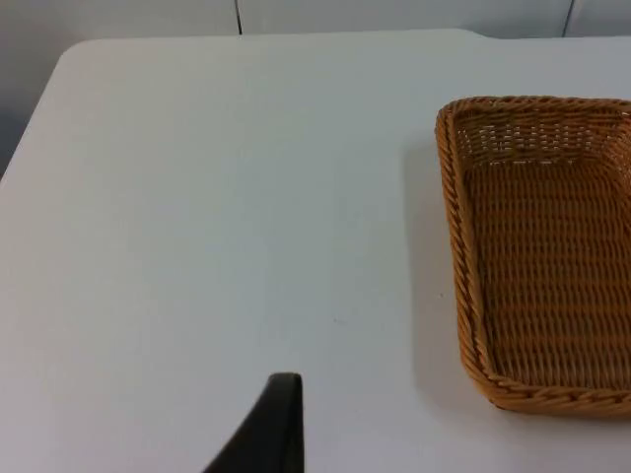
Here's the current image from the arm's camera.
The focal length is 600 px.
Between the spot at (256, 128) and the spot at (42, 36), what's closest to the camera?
spot at (256, 128)
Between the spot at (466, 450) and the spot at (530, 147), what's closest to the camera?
spot at (466, 450)
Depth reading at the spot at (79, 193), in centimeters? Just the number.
57.0
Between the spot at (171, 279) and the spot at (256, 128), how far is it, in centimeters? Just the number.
20.5
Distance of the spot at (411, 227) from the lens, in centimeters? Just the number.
53.3
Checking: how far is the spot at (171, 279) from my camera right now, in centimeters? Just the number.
50.1
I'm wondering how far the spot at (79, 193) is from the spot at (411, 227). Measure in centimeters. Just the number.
31.0
